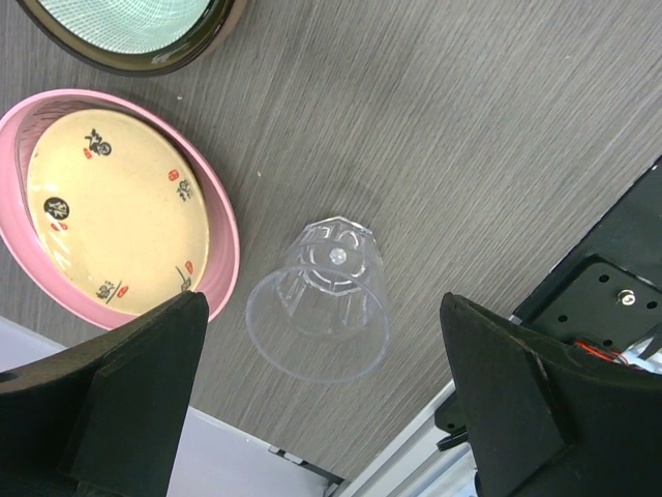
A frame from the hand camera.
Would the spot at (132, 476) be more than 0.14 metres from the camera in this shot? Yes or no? no
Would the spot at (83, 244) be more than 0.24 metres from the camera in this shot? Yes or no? yes
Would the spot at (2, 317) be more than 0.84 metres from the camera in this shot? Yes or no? no
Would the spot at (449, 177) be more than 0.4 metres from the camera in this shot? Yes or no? no
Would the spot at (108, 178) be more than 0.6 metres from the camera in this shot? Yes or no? no
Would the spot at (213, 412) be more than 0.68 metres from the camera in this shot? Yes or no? no
